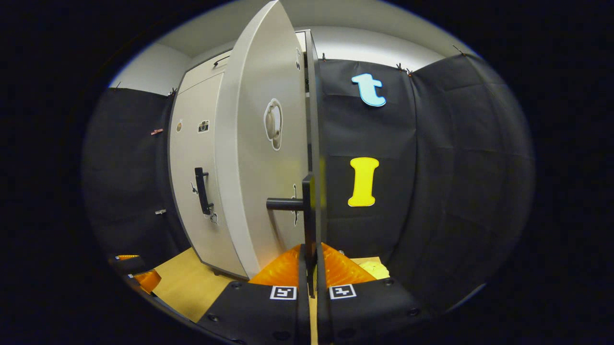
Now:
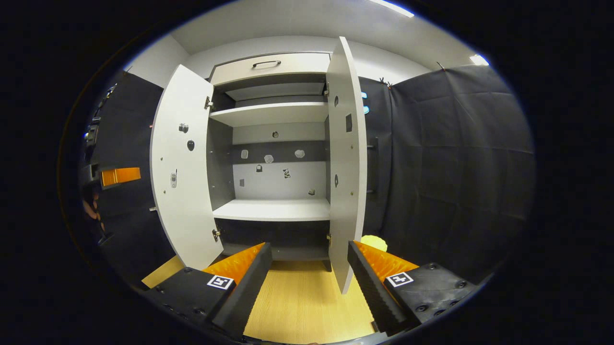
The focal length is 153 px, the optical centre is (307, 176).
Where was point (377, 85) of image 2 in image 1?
[394, 72]
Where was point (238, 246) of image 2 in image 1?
hidden
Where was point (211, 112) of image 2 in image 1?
hidden
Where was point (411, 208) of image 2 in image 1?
[435, 224]
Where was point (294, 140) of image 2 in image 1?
hidden
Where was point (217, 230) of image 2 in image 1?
hidden
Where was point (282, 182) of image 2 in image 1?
hidden
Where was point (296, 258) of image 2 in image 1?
hidden
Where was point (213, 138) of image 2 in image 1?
hidden
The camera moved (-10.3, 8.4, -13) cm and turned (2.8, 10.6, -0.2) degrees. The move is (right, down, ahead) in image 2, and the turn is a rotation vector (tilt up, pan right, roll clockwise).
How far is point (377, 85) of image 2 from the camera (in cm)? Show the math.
In image 1: (394, 72)
Lens distortion: too large to triangulate
Depth ≈ 84.6 cm
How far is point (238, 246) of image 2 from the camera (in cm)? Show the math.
In image 1: hidden, so can't triangulate
Depth ≈ 59.0 cm
